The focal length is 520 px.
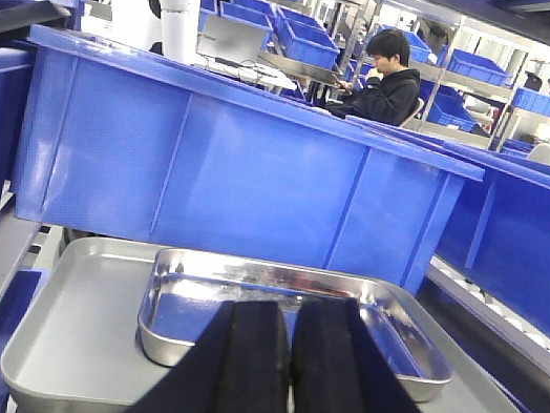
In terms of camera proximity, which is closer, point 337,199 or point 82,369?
point 82,369

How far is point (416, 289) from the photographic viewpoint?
24.61 inches

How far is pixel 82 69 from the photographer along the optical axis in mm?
451

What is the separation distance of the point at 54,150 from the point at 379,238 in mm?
354

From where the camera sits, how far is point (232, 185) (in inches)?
20.59

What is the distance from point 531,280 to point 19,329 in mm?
583

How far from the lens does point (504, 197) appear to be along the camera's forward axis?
0.719 meters

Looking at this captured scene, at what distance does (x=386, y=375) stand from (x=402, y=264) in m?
0.536

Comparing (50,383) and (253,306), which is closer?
(253,306)

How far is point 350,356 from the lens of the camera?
9.5 cm

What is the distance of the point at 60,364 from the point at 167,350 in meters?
0.064

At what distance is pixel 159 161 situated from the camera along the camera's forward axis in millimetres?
496

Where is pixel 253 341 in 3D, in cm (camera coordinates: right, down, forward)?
(-0.4, 2.5, 9.6)

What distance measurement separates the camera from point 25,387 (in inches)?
12.05

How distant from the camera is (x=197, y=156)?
511 millimetres

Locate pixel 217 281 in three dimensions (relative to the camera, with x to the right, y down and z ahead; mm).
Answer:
(-51, 67, 470)

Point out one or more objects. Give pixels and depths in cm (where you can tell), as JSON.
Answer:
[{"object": "seated person", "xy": [385, 83]}, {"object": "blue bin", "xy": [232, 162], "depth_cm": 52.2}, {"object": "small tray", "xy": [289, 314]}, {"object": "large tray", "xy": [96, 341], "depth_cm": 35.8}]

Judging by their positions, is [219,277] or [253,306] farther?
[219,277]
